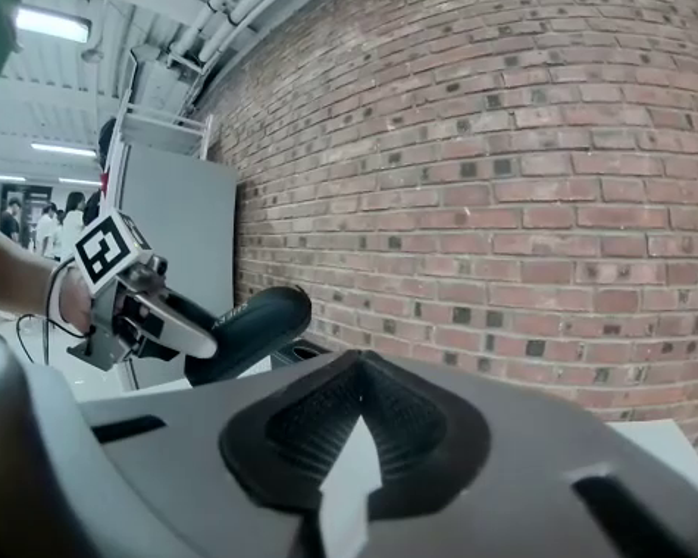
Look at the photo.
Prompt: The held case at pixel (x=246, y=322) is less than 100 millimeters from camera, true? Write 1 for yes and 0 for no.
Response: 0

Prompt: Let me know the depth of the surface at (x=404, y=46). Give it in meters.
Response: The surface at (x=404, y=46) sits about 0.46 meters away.

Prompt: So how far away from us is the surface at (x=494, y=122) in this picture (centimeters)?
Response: Estimated at 38 centimeters.

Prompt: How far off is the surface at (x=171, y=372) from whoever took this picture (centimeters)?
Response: Its depth is about 87 centimeters.

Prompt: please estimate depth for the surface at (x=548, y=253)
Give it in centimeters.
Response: Approximately 37 centimeters.

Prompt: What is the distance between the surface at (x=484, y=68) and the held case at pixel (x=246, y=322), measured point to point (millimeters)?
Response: They're about 748 millimeters apart.

